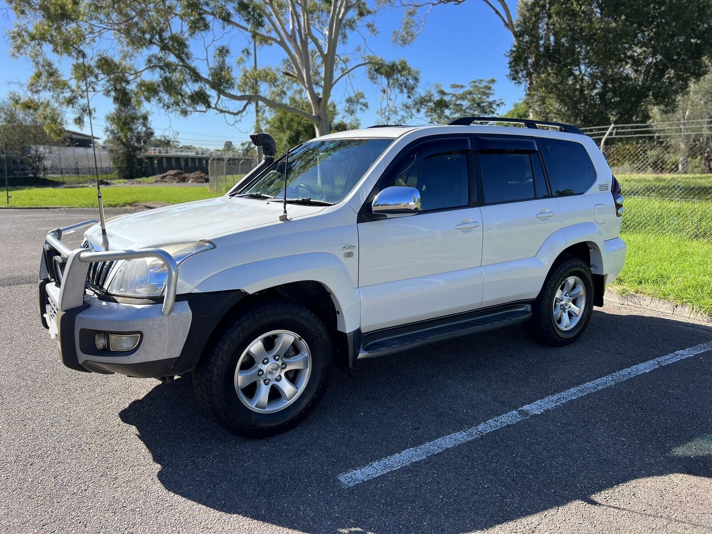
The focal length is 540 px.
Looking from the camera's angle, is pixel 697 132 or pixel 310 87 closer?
pixel 697 132

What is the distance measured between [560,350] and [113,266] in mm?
3967

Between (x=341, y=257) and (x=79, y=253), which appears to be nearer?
(x=79, y=253)

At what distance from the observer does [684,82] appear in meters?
20.3

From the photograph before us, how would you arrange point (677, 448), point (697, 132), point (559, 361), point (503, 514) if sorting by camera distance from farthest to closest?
point (697, 132) > point (559, 361) > point (677, 448) > point (503, 514)

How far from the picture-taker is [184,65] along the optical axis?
19641mm

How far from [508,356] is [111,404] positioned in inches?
131

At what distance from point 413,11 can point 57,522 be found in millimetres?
26088

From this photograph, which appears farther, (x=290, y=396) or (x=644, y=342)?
(x=644, y=342)

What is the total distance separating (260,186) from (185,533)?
2.94 meters

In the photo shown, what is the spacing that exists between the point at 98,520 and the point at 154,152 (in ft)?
254

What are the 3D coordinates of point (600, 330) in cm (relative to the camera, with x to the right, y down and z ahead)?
(262, 67, 572)

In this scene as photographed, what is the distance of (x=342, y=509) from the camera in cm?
275

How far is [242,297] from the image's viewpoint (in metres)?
3.26

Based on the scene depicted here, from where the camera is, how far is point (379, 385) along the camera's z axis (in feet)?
14.0

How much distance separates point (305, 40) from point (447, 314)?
18900mm

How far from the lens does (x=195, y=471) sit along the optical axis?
308 cm

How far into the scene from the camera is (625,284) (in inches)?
276

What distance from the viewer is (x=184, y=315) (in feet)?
9.87

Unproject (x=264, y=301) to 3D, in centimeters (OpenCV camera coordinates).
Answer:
(-57, 21, 335)

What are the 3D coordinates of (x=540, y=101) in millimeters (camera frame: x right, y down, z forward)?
(8143, -7310, 23578)

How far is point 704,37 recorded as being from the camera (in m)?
18.7

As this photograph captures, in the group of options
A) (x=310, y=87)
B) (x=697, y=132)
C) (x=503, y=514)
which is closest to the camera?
(x=503, y=514)
